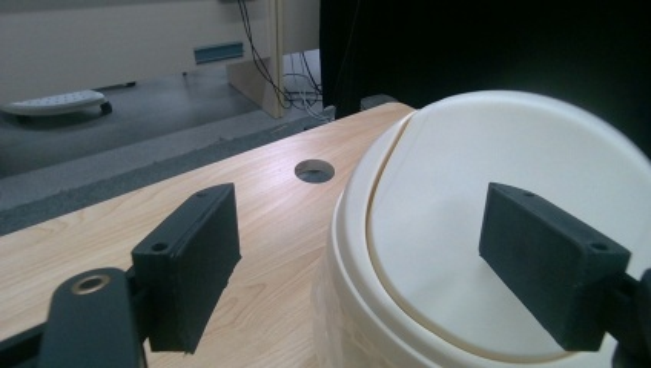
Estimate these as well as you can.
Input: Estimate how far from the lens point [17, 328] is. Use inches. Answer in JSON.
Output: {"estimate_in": 9.4}
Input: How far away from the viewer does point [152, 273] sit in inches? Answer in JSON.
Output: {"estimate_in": 2.5}
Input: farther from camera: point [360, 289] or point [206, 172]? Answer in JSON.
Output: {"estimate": "point [206, 172]"}
